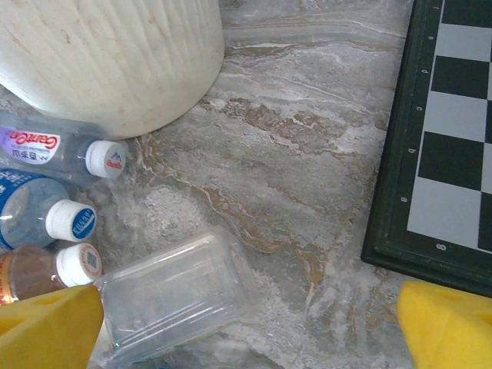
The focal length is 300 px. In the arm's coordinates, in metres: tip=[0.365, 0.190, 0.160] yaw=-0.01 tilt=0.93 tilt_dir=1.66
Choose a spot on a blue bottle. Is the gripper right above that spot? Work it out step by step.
Blue bottle: at (31, 216)
Spot straight below the gripper: (278, 323)
Gap right in the picture ≈ -0.177 m
Gap up in the picture ≈ 0.074 m
Picture right, in the arm's axes = (cos(yaw), sin(yaw)) = (cos(-0.01), sin(-0.01)) = (1.000, -0.010)
Picture up, in the arm's axes = (-sin(yaw), cos(yaw)) = (0.010, 1.000)
Move = gap right × picture right + gap up × picture up = -0.177 × (1.000, -0.010) + 0.074 × (0.010, 1.000) = (-0.176, 0.076) m
Goal = tip + move = (0.365, 0.190) + (-0.176, 0.076) = (0.189, 0.266) m
Length of the move = √((-0.176)² + 0.076²) = 0.192 m
Lined up (within 0.02 m)? 0.192 ≥ 0.02, so no
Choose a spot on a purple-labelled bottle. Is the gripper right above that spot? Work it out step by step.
Purple-labelled bottle: at (38, 147)
Spot straight below the gripper: (278, 323)
Gap right in the picture ≈ -0.182 m
Gap up in the picture ≈ 0.132 m
Picture right, in the arm's axes = (cos(yaw), sin(yaw)) = (cos(-0.01), sin(-0.01)) = (1.000, -0.010)
Picture up, in the arm's axes = (-sin(yaw), cos(yaw)) = (0.010, 1.000)
Move = gap right × picture right + gap up × picture up = -0.182 × (1.000, -0.010) + 0.132 × (0.010, 1.000) = (-0.181, 0.134) m
Goal = tip + move = (0.365, 0.190) + (-0.181, 0.134) = (0.184, 0.324) m
Length of the move = √((-0.181)² + 0.134²) = 0.225 m
Lined up (within 0.02 m)? 0.225 ≥ 0.02, so no
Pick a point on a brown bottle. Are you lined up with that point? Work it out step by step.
Brown bottle: at (31, 277)
Spot straight below the gripper: (278, 323)
Gap right in the picture ≈ -0.161 m
Gap up in the picture ≈ 0.029 m
Picture right, in the arm's axes = (cos(yaw), sin(yaw)) = (cos(-0.01), sin(-0.01)) = (1.000, -0.010)
Picture up, in the arm's axes = (-sin(yaw), cos(yaw)) = (0.010, 1.000)
Move = gap right × picture right + gap up × picture up = -0.161 × (1.000, -0.010) + 0.029 × (0.010, 1.000) = (-0.161, 0.031) m
Goal = tip + move = (0.365, 0.190) + (-0.161, 0.031) = (0.204, 0.221) m
Length of the move = √((-0.161)² + 0.031²) = 0.164 m
Lined up (within 0.02 m)? 0.164 ≥ 0.02, so no
